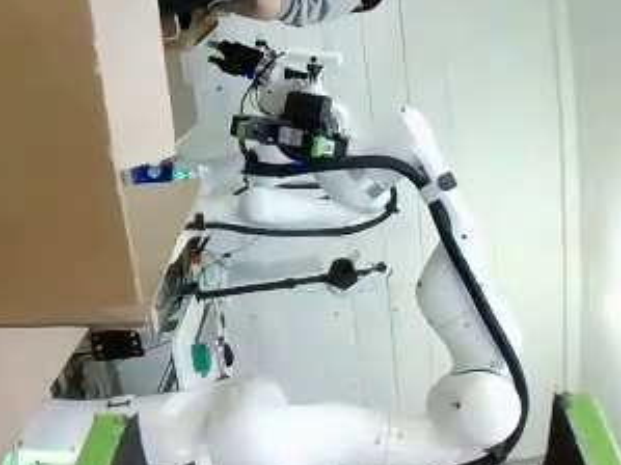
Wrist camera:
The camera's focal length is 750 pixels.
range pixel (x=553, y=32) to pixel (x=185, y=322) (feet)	7
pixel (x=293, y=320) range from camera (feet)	12
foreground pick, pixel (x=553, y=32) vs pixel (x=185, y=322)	pixel (x=185, y=322)
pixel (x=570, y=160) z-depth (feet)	12
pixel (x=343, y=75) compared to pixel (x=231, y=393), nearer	pixel (x=231, y=393)
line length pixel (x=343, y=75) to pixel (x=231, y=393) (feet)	8
